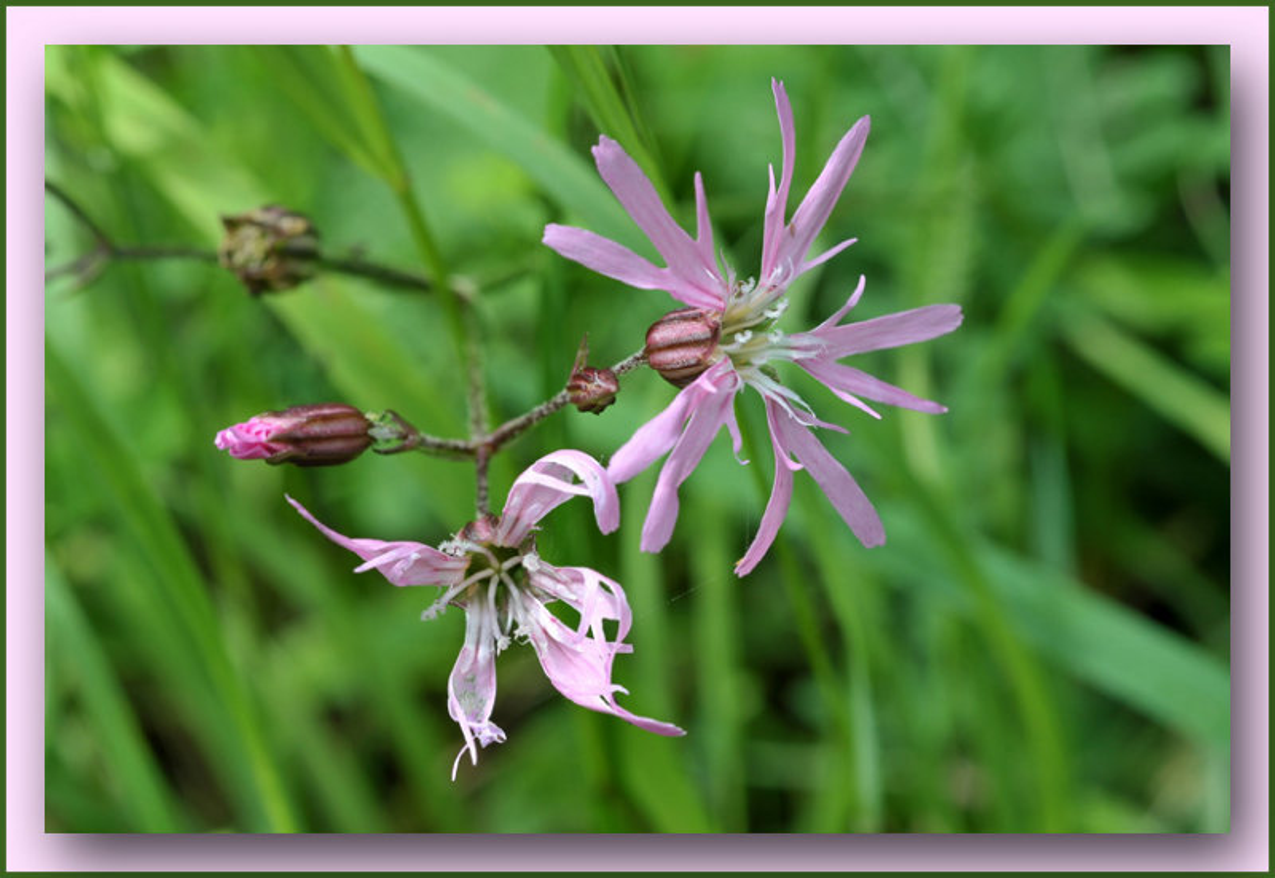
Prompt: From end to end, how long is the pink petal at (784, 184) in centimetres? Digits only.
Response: 1.8

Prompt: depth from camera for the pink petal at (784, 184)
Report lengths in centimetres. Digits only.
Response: 15.9

